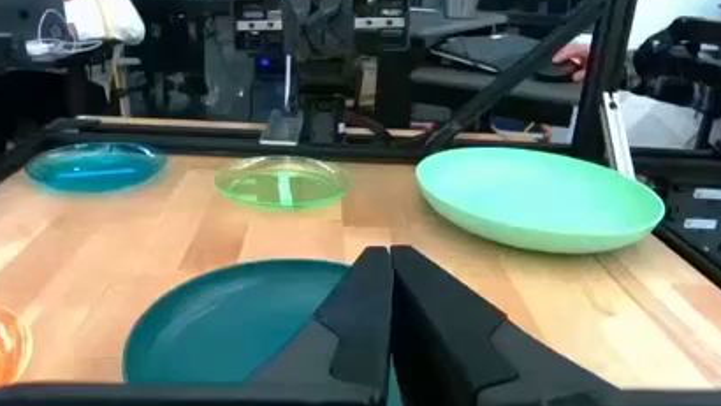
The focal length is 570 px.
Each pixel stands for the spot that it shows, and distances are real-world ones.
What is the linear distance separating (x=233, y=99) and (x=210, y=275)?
3187mm

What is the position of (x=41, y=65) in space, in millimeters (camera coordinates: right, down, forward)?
(-1103, -473, 1879)

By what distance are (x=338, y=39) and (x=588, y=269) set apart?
12.48 inches

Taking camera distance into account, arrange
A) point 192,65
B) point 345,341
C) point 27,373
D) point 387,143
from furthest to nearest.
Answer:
1. point 192,65
2. point 387,143
3. point 27,373
4. point 345,341

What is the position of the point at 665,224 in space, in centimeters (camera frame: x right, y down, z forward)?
(33.3, 2.2, 63.9)

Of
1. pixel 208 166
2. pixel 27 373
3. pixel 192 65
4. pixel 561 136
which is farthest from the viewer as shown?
pixel 192 65

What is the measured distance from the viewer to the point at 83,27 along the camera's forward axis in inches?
84.99

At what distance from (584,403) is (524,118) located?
3.373 ft

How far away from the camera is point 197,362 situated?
1.193 feet

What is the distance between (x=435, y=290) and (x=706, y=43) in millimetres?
902

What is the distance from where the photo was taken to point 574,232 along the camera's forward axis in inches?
19.90

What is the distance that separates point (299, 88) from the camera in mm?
732

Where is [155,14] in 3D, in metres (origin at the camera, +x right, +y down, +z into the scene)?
(-1.225, -1.123, 3.275)

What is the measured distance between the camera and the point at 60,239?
0.50 meters

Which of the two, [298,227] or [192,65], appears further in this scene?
[192,65]

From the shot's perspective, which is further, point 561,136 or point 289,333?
point 561,136

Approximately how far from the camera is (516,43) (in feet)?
4.23

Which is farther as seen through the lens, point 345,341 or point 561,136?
point 561,136

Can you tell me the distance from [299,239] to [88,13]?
2108 millimetres

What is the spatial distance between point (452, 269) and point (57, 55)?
1.91m

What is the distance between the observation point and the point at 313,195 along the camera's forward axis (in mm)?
636

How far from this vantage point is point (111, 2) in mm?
2292

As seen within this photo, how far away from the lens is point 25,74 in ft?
6.94
